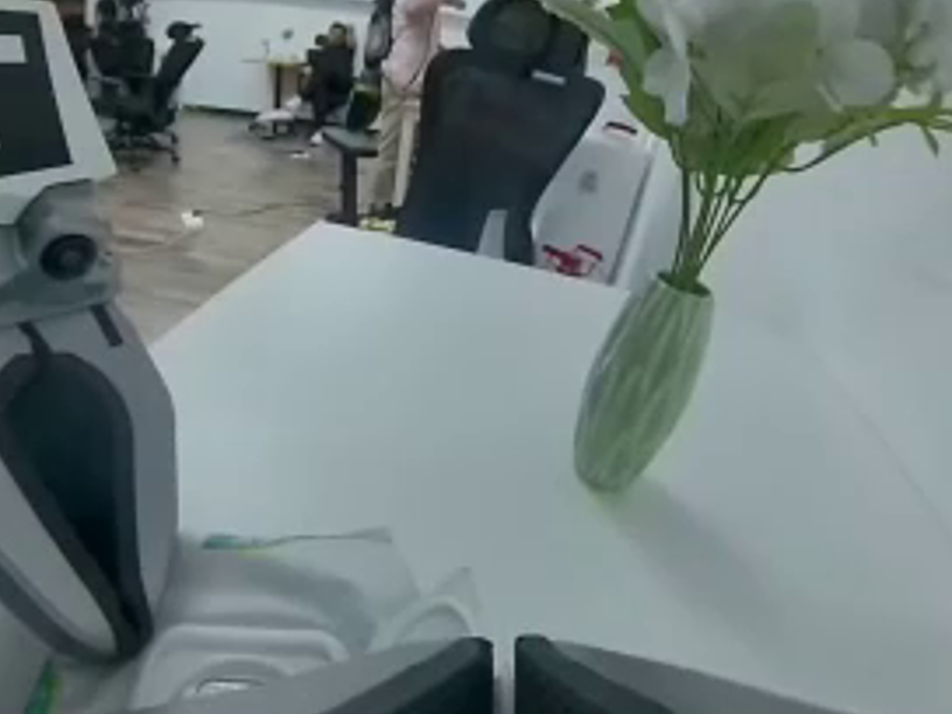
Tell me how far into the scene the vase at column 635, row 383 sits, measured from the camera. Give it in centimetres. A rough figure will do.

27 centimetres or so.

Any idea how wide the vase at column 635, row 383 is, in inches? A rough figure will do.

Around 2 inches, I'd say.

